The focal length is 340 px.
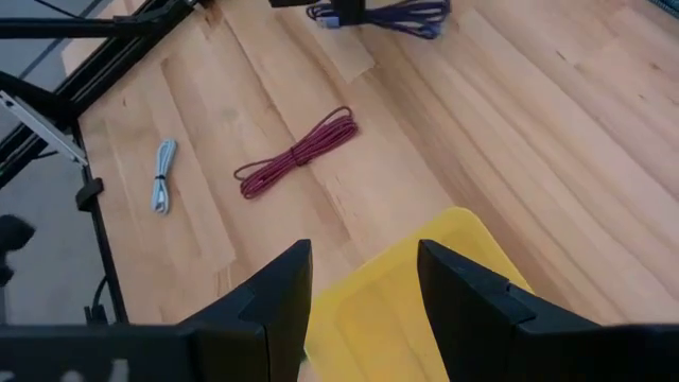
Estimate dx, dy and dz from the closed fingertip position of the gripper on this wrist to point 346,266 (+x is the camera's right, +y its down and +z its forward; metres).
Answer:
(0.000, 0.060, 0.260)

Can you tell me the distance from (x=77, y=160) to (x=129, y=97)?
0.14 m

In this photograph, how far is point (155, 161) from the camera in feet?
1.70

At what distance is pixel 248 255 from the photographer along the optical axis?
417mm

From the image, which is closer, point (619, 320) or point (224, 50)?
point (619, 320)

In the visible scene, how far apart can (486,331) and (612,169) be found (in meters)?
0.32

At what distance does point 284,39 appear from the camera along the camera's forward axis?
476 mm

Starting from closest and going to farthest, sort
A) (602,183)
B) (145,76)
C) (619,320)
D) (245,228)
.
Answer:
(619,320), (602,183), (245,228), (145,76)

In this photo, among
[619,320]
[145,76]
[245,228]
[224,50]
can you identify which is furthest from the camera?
[145,76]

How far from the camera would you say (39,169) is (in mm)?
625

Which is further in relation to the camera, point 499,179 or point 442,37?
point 442,37

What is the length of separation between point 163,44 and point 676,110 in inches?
26.36

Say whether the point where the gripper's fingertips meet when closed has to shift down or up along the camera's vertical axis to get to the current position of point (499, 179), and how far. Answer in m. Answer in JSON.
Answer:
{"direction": "up", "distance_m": 0.032}

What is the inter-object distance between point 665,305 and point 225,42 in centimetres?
58.6

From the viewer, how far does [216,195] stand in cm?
45.7

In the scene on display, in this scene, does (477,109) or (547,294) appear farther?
(477,109)

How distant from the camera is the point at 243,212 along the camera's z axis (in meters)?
0.43

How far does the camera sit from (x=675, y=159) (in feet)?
0.94

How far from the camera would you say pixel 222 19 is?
0.53m

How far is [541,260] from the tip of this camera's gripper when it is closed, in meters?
0.26

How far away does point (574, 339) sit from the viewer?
47 mm

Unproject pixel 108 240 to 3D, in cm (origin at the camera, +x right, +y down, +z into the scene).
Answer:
(-34.4, 7.0, 51.6)

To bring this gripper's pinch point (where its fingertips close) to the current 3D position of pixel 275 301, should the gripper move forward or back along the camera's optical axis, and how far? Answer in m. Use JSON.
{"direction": "back", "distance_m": 0.044}

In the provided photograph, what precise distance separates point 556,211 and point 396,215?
0.15 meters

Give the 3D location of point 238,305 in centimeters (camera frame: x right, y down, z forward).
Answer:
(-1.8, 2.1, 6.4)

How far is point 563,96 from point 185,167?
46.8 cm

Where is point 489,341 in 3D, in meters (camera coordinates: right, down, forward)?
(0.030, 0.029, 0.067)
